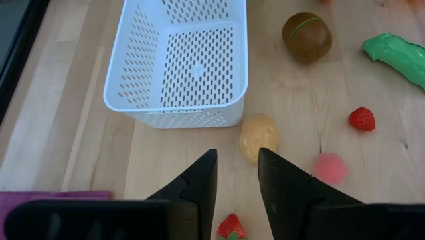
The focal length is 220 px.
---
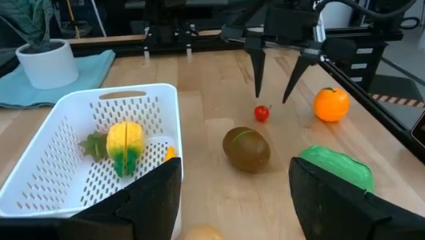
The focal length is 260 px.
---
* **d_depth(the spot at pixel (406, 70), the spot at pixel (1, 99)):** 2026 millimetres.
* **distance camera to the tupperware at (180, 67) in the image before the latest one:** 308 millimetres.
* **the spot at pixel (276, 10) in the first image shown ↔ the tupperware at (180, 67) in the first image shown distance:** 167 millimetres.
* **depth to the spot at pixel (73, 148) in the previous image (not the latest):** 295 millimetres.
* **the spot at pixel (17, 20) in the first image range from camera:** 403 millimetres.
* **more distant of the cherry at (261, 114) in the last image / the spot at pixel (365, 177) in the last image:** The cherry at (261, 114) in the last image.
